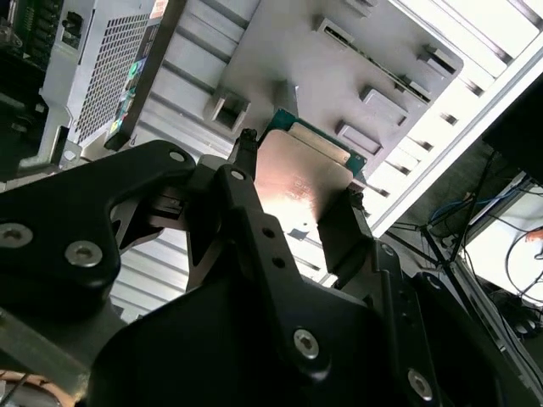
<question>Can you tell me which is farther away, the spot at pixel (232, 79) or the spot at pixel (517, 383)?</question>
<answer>the spot at pixel (232, 79)</answer>
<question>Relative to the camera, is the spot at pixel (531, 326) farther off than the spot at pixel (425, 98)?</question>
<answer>yes</answer>
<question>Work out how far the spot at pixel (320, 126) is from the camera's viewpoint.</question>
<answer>397 millimeters</answer>
